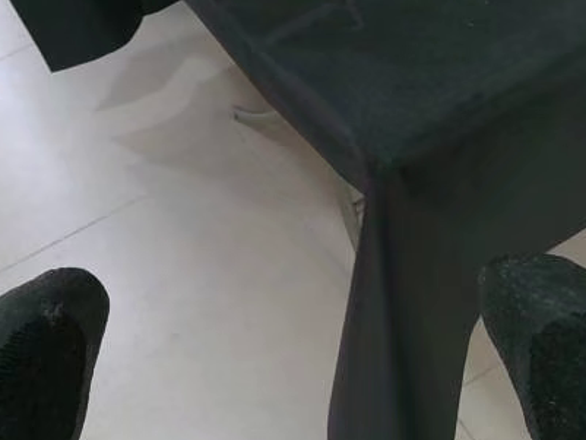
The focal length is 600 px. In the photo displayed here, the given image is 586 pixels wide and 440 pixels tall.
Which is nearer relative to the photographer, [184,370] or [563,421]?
[563,421]

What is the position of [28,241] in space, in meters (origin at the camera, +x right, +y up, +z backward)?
(-0.449, -0.038, -0.982)

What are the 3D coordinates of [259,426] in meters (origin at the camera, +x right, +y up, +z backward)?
(-0.047, -0.283, -0.817)

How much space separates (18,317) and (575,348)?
0.071m

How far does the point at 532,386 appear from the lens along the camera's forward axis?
0.086m

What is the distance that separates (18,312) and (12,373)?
0.010 meters

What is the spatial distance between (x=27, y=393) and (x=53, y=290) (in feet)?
0.058

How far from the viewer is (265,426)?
81.7 cm

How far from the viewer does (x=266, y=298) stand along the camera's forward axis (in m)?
0.899

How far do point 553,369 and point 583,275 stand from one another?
0.014 meters

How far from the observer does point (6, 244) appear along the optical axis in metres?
0.982

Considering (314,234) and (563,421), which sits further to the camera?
(314,234)

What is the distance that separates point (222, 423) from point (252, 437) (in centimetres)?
4.6

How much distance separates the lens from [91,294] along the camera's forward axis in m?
0.090

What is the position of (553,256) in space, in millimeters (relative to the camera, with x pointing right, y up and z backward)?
(39, -6, -93)

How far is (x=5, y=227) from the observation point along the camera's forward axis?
1.002m

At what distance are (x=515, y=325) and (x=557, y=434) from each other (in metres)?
0.016

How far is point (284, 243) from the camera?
3.102ft

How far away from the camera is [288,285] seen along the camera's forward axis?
35.74 inches

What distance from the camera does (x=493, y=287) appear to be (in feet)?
0.319
